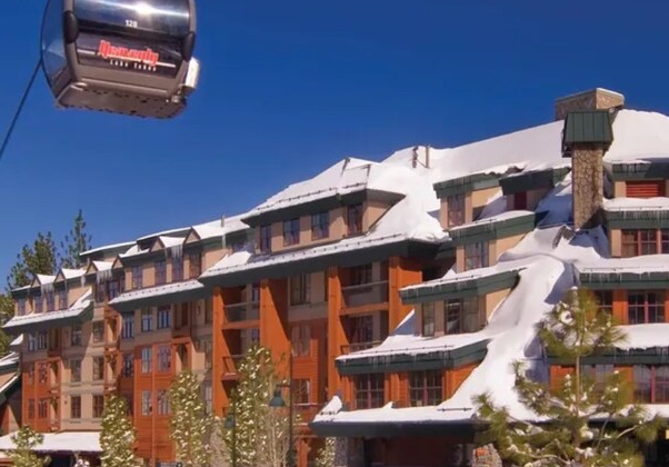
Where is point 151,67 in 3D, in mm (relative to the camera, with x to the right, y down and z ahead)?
(-2349, -2135, 17613)

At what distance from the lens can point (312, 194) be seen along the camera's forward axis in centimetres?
6930

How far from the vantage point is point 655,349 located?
159 feet

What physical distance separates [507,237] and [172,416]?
2308 centimetres

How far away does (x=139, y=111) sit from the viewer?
1844cm

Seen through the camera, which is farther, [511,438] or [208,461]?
[208,461]

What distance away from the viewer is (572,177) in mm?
56167

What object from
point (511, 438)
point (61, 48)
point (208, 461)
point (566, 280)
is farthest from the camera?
point (208, 461)

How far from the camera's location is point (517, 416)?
47.6 meters

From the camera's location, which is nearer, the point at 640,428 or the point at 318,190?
the point at 640,428

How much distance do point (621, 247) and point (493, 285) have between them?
512 cm

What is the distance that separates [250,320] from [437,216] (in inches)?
482

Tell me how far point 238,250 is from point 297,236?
8256 mm

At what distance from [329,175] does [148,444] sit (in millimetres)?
19603

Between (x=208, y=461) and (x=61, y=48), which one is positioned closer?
(x=61, y=48)

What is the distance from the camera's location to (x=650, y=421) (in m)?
29.8

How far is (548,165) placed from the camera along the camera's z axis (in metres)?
60.0

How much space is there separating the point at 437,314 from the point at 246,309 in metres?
18.2

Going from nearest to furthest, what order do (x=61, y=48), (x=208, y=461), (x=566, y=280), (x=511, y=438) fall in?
(x=61, y=48)
(x=511, y=438)
(x=566, y=280)
(x=208, y=461)

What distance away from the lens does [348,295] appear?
66.3 meters

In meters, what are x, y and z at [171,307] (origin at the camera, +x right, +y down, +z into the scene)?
(-9.45, 4.29, 79.67)

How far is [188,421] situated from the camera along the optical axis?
69902 millimetres

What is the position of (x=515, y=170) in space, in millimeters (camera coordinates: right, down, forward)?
(7937, -2762, 60372)
